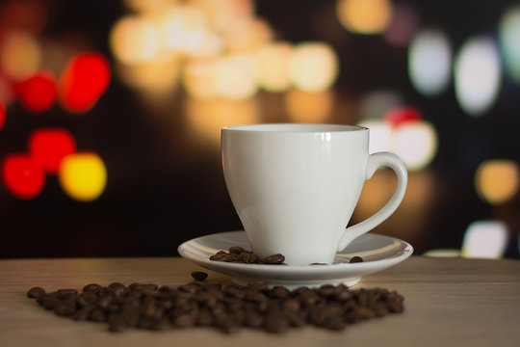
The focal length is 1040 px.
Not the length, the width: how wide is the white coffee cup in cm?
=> I'd put it at 9.9 cm.
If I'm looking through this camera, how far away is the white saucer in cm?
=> The depth is 54.6 cm.
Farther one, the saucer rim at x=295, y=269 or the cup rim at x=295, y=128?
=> I'd go with the cup rim.
